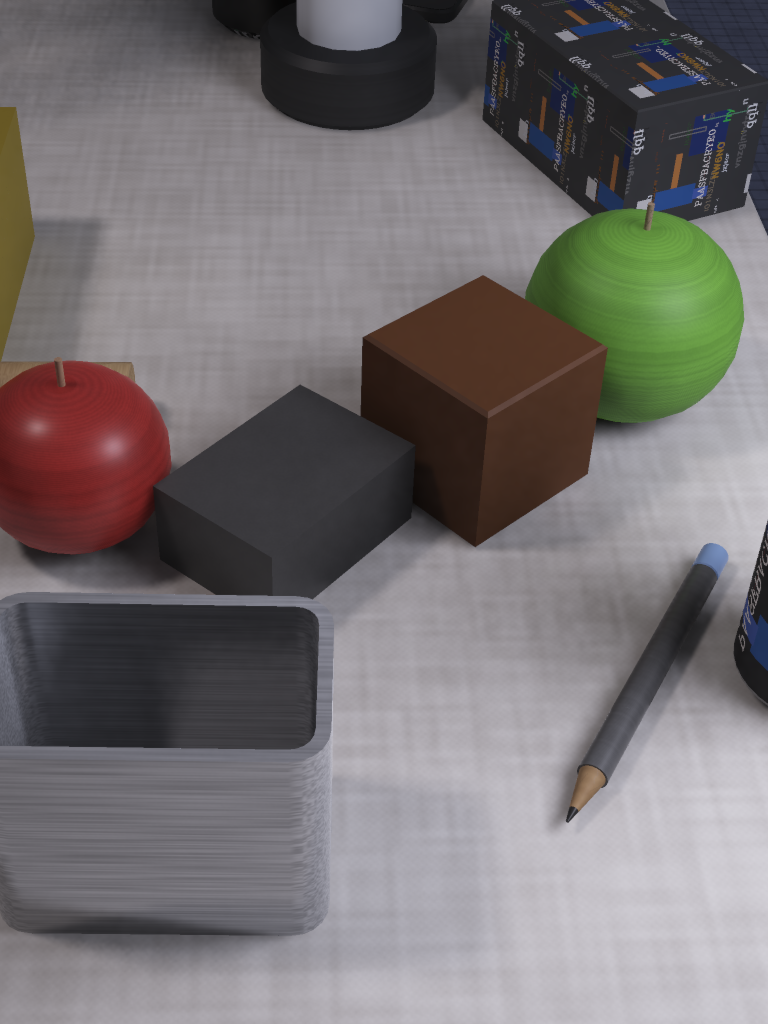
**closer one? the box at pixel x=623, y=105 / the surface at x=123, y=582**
the surface at x=123, y=582

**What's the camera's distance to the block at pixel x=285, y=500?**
0.485m

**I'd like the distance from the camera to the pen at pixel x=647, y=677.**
0.464m

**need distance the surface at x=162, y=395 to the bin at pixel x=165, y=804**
0.246m

